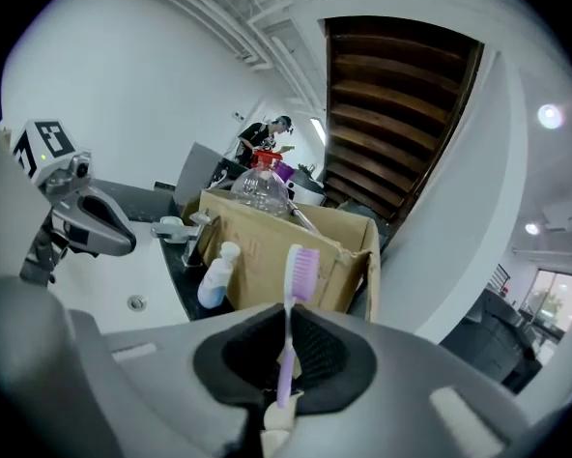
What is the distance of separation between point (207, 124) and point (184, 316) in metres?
2.390

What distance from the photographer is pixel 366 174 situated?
5.476 ft

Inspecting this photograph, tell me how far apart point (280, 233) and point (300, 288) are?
0.131 meters

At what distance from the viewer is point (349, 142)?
60.25 inches

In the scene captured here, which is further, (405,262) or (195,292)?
(405,262)

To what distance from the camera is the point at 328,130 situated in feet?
5.188

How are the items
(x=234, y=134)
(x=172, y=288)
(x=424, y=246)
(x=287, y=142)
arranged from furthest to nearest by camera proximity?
(x=287, y=142), (x=234, y=134), (x=424, y=246), (x=172, y=288)

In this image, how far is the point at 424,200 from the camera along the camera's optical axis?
1205 mm

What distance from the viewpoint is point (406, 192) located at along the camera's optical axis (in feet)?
4.472

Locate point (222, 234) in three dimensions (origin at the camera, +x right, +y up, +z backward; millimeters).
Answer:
(-160, -13, -354)

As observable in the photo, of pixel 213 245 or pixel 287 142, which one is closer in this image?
pixel 213 245

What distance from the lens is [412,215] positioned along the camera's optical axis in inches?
56.39

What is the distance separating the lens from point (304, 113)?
7.686ft

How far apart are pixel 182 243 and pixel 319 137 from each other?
11.496 feet

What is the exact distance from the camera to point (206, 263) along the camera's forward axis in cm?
41.6

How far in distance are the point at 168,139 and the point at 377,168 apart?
268.2cm

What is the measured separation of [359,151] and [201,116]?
2.169 m

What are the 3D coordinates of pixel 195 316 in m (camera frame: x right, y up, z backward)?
(-0.199, -0.189, -0.261)

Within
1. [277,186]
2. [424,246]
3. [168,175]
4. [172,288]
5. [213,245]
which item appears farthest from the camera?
[168,175]

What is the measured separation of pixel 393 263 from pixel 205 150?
1553 mm

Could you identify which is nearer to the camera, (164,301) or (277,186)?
(164,301)

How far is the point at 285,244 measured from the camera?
8.45 inches

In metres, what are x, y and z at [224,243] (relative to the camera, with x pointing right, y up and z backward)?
(-0.118, -0.029, -0.269)
